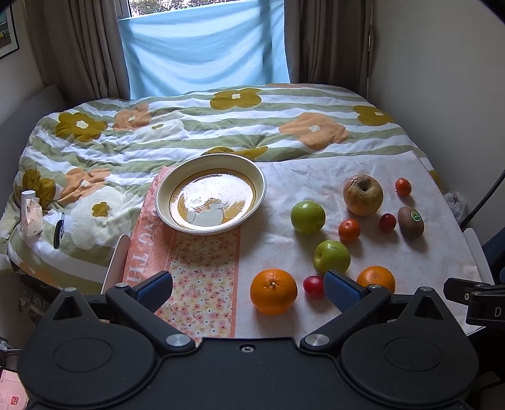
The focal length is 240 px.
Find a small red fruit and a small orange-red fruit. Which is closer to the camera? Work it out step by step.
Small red fruit: at (313, 286), depth: about 29.7 cm
Small orange-red fruit: at (348, 230), depth: about 34.3 cm
Depths: 29.7 < 34.3
Closer: small red fruit
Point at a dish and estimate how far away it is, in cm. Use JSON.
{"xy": [210, 194], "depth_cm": 43.7}
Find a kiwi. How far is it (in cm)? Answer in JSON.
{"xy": [410, 221], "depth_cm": 33.6}
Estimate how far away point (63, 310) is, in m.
0.069
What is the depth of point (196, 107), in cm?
107.3
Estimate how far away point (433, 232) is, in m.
0.350
